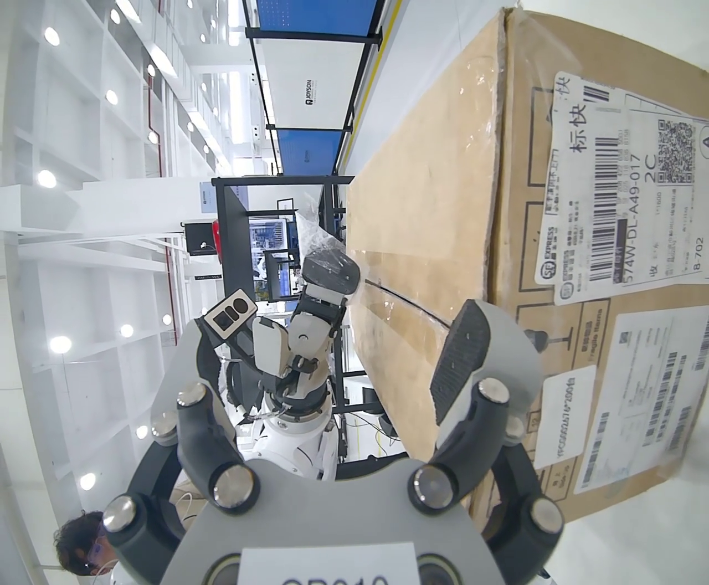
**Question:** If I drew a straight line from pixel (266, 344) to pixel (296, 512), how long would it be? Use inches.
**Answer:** 5.2 inches

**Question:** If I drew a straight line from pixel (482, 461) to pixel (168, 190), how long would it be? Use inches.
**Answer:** 185.3 inches

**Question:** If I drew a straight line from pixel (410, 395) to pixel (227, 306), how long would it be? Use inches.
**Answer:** 8.1 inches

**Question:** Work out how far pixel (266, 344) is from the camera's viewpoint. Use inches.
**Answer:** 7.2 inches

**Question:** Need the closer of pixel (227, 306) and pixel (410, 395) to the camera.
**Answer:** pixel (410, 395)

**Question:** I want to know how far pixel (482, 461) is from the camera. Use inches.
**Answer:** 2.4 inches

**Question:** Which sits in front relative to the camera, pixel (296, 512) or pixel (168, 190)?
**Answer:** pixel (296, 512)

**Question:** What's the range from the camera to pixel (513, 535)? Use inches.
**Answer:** 2.4 inches

